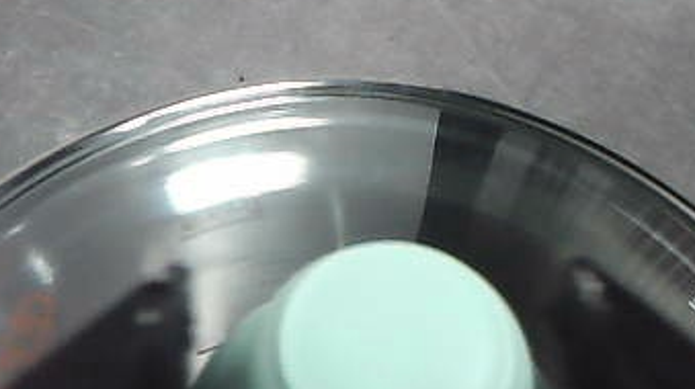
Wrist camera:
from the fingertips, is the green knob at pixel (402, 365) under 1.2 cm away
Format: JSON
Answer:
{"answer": false}
